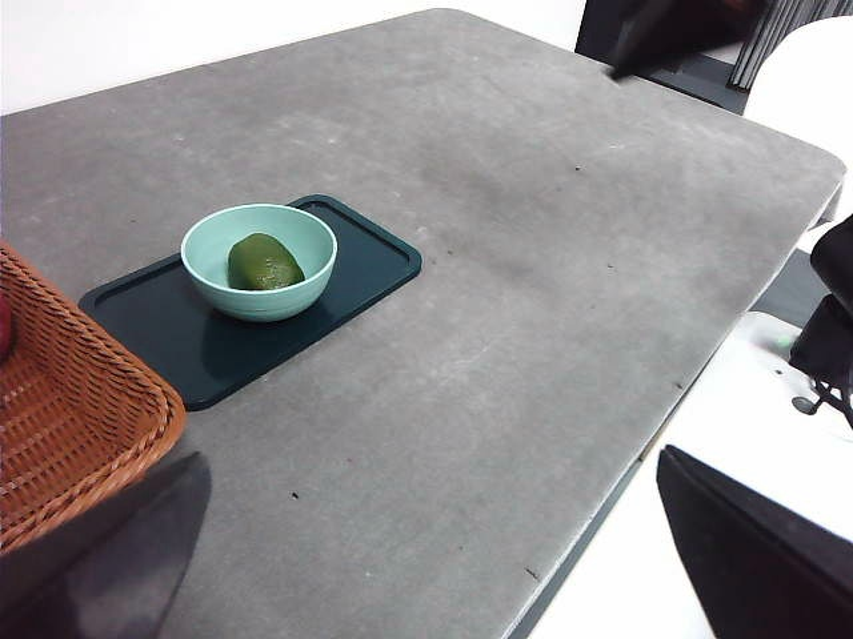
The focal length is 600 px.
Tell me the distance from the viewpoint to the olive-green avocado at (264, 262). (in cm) 49.5 centimeters
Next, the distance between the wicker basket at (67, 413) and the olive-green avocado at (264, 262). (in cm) 17.6 centimeters
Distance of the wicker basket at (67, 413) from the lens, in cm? 41.3 centimeters
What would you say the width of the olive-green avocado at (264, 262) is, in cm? 5.4 centimeters
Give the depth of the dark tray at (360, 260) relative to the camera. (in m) 0.583 meters
